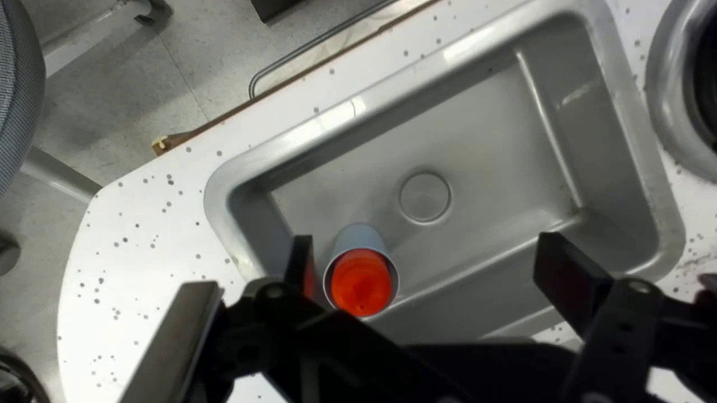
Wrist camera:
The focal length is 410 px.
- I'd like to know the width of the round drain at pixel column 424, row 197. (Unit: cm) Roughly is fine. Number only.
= 4
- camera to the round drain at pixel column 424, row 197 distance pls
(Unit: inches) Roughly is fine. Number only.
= 12
